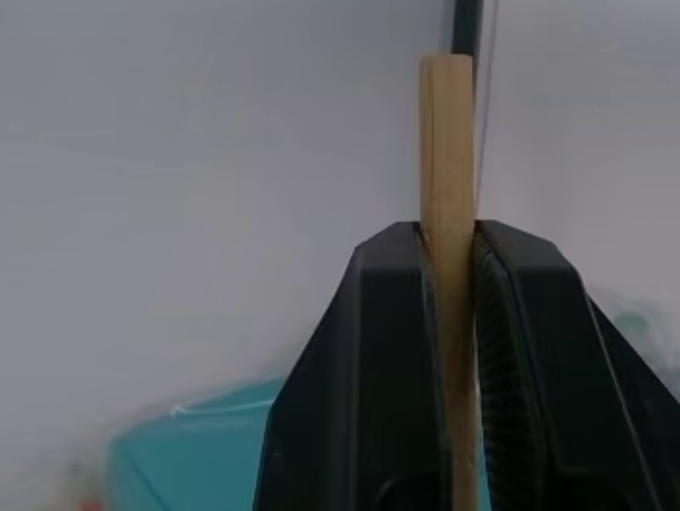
Query: By how much does the camera's distance to the point at (430, 243) exceed its distance to the point at (524, 388)? A rough figure will do.
Result: About 28 millimeters.
Query: By how much does the camera's distance to the point at (455, 110) exceed its distance to the point at (603, 349)? A rough figure will do.
Result: About 29 millimeters.
Query: By how much does the camera's distance to the point at (469, 236) exceed its distance to the point at (677, 409)? A rough figure will do.
Result: About 29 millimeters.
